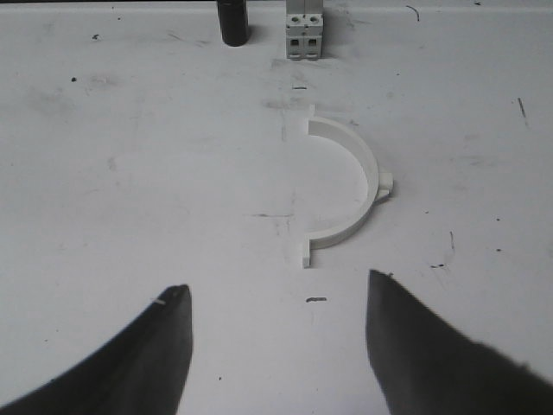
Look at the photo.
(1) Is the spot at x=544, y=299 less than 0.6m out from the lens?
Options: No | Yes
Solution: Yes
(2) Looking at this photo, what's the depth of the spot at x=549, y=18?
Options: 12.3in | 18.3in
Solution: 18.3in
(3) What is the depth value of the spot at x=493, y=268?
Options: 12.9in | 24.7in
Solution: 12.9in
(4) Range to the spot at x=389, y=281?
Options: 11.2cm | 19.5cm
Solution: 11.2cm
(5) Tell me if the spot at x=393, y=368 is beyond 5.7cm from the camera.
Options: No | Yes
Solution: Yes
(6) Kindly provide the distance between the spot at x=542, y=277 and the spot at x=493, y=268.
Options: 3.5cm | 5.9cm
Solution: 3.5cm
